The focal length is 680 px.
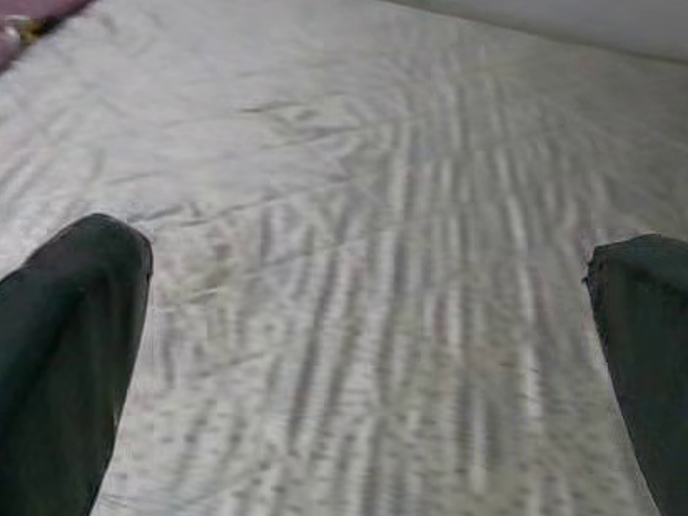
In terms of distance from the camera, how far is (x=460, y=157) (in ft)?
2.98

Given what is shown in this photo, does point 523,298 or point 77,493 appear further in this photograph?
point 523,298

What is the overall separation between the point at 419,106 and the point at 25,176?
555 mm

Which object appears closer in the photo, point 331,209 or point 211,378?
point 211,378

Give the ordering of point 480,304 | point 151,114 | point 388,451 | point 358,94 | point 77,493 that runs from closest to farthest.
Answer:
point 77,493 < point 388,451 < point 480,304 < point 151,114 < point 358,94

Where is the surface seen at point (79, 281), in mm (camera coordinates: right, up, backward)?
(-30, -3, -75)

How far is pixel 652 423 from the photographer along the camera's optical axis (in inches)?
3.59

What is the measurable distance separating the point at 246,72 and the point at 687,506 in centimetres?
97.2

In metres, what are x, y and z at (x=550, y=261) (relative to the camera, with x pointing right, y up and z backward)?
(0.229, -0.003, -0.770)

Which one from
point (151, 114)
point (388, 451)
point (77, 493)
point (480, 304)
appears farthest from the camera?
point (151, 114)

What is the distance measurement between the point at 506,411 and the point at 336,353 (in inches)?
6.05

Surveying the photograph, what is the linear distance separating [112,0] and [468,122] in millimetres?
623

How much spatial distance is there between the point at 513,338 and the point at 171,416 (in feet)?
1.08

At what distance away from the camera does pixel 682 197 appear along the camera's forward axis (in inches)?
36.83

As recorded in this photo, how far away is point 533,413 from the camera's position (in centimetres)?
60.0

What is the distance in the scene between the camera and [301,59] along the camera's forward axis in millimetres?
1056

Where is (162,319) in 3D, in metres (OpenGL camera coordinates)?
(-0.161, -0.054, -0.599)

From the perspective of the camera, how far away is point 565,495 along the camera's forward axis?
0.54 meters

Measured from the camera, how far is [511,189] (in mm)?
873

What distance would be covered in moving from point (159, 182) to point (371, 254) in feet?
0.82

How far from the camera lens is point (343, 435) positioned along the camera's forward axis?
0.54 meters

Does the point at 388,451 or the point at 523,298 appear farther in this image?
the point at 523,298

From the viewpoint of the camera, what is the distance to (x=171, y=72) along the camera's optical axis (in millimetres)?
948
